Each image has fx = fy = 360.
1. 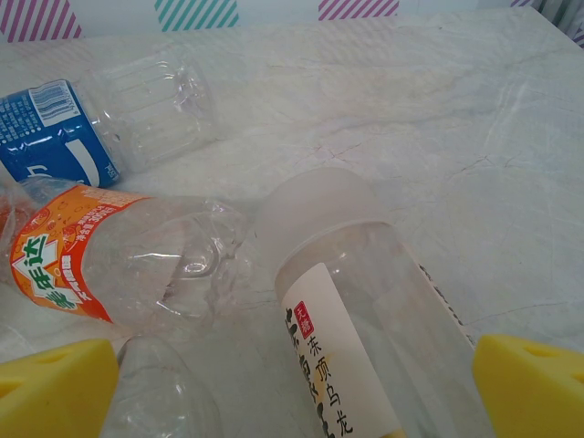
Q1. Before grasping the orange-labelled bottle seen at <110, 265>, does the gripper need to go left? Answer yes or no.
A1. Yes

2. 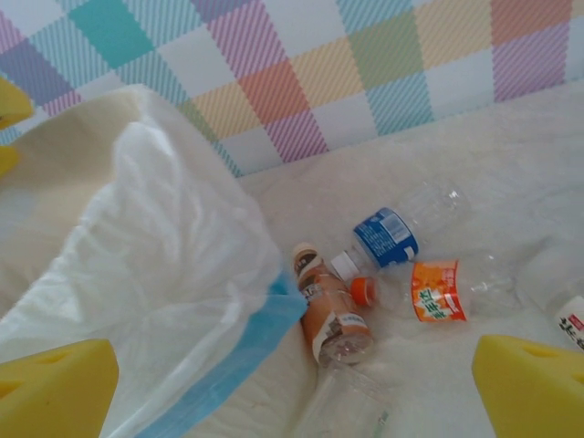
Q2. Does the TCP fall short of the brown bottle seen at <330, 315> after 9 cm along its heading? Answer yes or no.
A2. Yes

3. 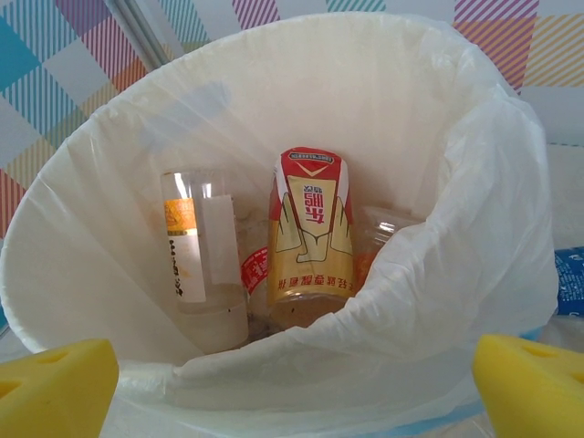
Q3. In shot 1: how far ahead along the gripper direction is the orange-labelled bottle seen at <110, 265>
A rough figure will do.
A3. 5 cm

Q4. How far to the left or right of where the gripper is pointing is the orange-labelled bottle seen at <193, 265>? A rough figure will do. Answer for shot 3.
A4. 8 cm to the left

